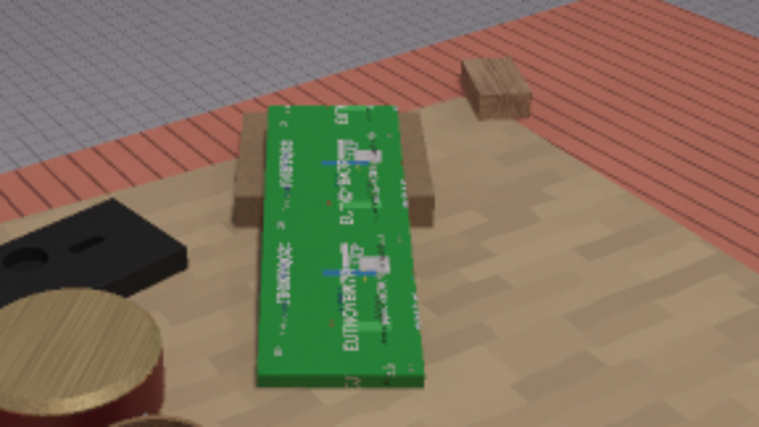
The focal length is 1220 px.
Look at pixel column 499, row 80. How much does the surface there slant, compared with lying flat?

1°.

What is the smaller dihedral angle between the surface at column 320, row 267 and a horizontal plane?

8°.

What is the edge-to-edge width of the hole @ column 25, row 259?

23 mm.

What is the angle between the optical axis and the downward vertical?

58°.

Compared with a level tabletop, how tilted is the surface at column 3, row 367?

0°.

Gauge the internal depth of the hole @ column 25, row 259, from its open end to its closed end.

8 mm.

